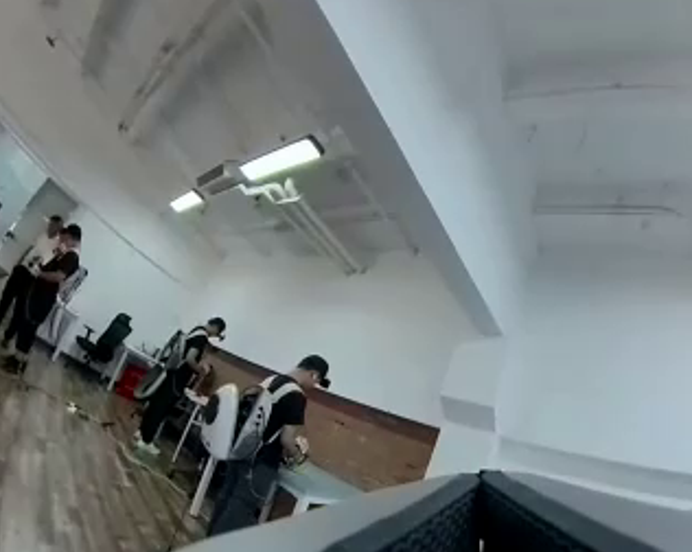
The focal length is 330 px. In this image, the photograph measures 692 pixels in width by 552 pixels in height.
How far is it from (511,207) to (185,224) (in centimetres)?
596.3

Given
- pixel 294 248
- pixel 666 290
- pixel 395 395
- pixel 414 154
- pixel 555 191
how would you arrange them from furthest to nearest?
pixel 294 248
pixel 395 395
pixel 555 191
pixel 666 290
pixel 414 154

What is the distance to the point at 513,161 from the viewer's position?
2036mm

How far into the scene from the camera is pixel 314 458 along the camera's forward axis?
9.668 feet

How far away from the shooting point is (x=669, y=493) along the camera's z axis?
103.1 centimetres

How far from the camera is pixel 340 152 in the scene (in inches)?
111.38

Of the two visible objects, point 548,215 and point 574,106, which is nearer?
point 574,106

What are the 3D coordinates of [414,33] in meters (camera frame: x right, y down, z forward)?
(0.220, -1.049, 1.280)

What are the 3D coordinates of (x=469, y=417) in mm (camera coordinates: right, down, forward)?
(790, 966, 2009)

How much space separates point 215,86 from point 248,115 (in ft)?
1.637

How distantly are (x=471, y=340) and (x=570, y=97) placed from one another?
177.3cm

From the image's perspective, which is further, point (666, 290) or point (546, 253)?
point (546, 253)

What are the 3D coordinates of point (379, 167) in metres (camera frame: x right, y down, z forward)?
(0.127, -0.458, 1.402)

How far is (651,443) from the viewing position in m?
1.228

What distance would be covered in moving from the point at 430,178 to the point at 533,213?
1419 mm

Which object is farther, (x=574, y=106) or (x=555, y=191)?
(x=555, y=191)

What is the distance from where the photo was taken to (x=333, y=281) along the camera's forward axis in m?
4.153

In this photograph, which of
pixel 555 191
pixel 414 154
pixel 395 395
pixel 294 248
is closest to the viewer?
pixel 414 154

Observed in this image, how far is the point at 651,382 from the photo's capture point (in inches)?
55.31

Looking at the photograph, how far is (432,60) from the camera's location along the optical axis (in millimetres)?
1371

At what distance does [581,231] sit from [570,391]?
1313 mm

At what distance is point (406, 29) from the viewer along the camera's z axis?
1234 millimetres

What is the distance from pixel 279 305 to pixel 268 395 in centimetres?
263.5
